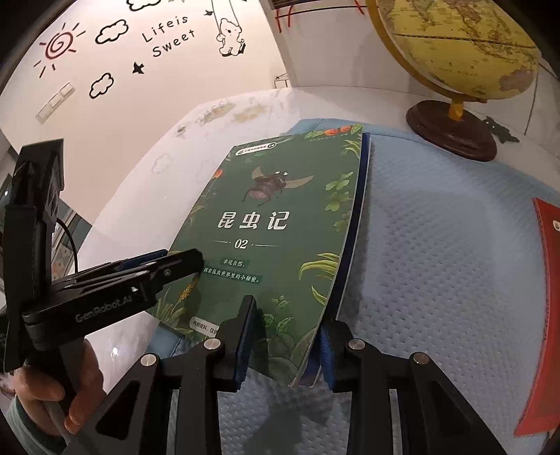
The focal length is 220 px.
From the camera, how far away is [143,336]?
165mm

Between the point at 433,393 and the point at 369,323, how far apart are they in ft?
0.23

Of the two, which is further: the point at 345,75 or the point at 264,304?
the point at 345,75

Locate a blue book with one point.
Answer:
(358, 196)

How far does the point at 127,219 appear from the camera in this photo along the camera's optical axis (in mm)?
289

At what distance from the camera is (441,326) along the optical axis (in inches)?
3.98

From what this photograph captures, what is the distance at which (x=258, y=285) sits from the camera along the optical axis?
133 mm

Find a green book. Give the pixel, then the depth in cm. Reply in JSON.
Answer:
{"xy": [280, 224], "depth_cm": 15.0}

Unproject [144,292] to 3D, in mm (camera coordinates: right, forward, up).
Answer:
(-70, 92, -22)

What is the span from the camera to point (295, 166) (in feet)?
0.58

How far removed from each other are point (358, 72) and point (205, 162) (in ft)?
1.04

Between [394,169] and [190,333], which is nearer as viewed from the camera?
[190,333]

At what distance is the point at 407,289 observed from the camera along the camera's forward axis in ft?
0.40

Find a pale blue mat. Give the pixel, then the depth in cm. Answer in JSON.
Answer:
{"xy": [438, 245], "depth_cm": 12.6}

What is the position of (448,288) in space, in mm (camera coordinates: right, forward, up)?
(110, 110, -27)

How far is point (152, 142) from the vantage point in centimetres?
104.9

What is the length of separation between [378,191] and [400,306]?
3.72 inches

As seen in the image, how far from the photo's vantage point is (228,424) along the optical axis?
10.7cm

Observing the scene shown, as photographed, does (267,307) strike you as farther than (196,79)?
No
